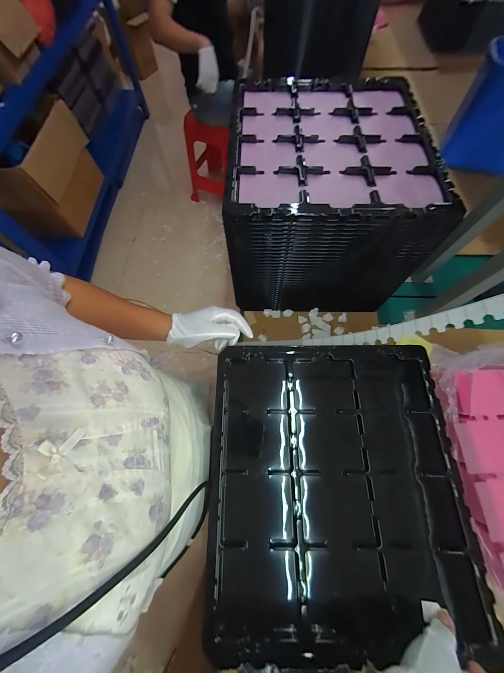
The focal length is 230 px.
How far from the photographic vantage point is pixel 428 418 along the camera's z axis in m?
0.350

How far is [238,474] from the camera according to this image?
0.330 meters

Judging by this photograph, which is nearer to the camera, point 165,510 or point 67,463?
point 67,463

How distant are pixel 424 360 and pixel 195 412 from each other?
1.239 ft

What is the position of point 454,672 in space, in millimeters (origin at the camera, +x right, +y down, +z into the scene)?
(201, 332, 231)

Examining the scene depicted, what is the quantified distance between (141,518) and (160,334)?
0.246 meters

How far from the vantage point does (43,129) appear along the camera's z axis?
4.840 ft

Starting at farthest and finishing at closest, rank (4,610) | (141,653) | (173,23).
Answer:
(173,23) > (141,653) > (4,610)

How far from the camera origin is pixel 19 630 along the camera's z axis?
120mm

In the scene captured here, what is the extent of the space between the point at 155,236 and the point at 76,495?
1895mm

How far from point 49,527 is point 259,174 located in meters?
0.467

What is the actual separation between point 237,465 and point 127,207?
94.18 inches

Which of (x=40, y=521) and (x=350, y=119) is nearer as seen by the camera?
(x=40, y=521)

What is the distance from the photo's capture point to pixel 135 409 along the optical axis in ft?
0.709

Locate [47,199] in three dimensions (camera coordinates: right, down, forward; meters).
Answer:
(-1.190, -0.797, 1.356)

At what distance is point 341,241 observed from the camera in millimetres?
377

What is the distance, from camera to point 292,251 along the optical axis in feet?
1.329

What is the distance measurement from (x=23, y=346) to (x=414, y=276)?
0.751m

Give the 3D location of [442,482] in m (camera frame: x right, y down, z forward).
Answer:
(0.260, 0.199, 0.318)

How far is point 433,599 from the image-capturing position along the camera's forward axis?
28.6cm

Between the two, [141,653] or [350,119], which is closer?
[350,119]

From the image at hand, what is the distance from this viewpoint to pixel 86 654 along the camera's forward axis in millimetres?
140

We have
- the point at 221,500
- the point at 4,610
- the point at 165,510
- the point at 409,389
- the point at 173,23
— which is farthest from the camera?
the point at 173,23
